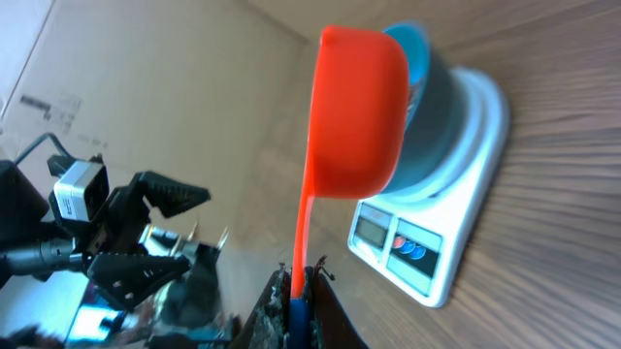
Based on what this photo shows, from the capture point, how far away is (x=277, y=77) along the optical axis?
3.358 ft

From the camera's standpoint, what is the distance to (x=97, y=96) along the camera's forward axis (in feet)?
2.968

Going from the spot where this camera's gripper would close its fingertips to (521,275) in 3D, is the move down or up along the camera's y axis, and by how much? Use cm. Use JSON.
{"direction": "down", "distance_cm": 3.8}

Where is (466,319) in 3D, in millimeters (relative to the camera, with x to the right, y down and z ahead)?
(124, 115, 246)

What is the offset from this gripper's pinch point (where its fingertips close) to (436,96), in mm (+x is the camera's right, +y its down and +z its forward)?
(97, -93, 142)

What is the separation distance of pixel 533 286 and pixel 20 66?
1.185 meters

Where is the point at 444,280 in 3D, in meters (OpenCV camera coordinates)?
(0.113, 0.089, 0.258)

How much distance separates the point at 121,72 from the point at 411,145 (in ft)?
3.081

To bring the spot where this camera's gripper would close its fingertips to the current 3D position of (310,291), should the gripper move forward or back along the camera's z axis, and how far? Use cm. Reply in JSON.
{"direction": "back", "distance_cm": 1.7}

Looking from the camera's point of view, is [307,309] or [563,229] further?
[563,229]

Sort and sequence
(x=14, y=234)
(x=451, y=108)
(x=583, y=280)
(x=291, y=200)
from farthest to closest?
1. (x=291, y=200)
2. (x=14, y=234)
3. (x=451, y=108)
4. (x=583, y=280)

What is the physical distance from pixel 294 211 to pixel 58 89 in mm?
792

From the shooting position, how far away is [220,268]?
0.989 meters

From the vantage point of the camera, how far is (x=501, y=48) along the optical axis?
0.311 metres

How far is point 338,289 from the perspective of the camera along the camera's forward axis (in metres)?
0.409

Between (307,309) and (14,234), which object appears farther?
(14,234)

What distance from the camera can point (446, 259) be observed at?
259mm

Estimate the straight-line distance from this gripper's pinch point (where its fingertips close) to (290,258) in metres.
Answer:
0.486

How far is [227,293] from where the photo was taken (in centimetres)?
82.9

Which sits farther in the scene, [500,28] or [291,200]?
[291,200]

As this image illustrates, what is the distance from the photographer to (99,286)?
0.916ft

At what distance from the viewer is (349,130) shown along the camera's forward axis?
9.5 centimetres

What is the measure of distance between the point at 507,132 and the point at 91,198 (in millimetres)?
375

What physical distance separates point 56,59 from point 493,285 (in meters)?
1.118

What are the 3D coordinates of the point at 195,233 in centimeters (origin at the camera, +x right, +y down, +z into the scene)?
(-38.5, 20.6, 107.8)

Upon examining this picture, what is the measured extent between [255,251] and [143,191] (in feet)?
1.396

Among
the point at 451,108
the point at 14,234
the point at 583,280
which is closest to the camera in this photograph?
the point at 583,280
